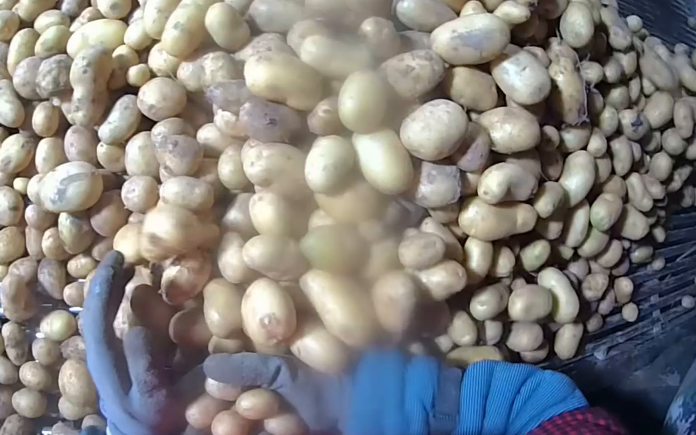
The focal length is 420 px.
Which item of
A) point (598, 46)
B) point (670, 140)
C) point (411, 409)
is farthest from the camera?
point (670, 140)

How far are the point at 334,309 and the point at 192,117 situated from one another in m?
0.239

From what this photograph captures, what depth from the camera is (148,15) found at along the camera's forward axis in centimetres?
34.4

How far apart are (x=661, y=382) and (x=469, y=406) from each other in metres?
0.353

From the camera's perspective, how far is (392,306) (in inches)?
13.14

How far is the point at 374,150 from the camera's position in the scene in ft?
1.115

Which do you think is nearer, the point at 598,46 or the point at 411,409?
the point at 411,409

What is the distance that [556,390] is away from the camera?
31.2 cm

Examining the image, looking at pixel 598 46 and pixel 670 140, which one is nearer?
pixel 598 46

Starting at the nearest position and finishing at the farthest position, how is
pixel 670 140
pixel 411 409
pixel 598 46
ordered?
1. pixel 411 409
2. pixel 598 46
3. pixel 670 140

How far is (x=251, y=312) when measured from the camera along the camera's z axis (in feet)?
1.036

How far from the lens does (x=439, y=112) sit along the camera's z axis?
0.323 metres

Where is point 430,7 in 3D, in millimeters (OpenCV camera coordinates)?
(73, -193, 341)

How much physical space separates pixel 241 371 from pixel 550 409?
0.262 meters

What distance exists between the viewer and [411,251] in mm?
350

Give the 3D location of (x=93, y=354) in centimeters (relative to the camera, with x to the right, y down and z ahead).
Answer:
(-20.3, 10.7, 27.1)

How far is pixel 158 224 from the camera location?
11.95 inches

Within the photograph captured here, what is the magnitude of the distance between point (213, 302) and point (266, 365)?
7.1cm

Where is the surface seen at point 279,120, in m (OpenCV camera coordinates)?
(-0.058, -0.080, 0.336)

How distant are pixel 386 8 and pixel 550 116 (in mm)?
214

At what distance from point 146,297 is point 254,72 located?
22.5cm

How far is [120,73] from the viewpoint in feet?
1.207
